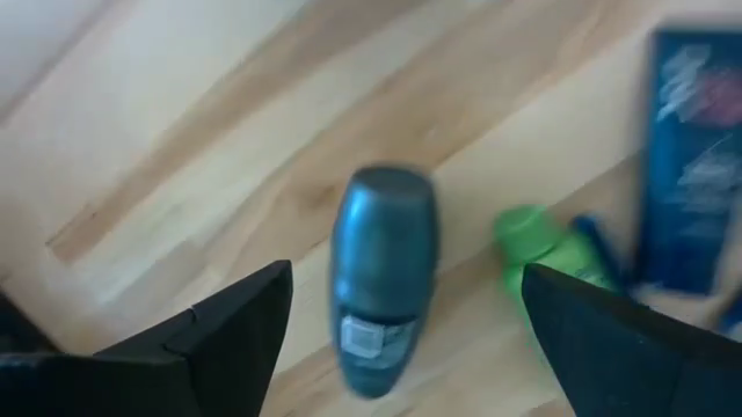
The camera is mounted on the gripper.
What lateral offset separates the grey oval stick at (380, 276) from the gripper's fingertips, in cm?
left: 0.8
